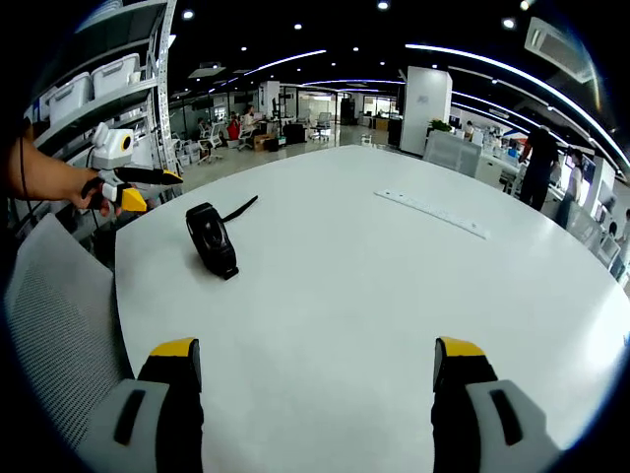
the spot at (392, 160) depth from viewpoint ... 824 millimetres.
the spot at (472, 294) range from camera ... 235 millimetres.
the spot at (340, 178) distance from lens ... 582 millimetres.
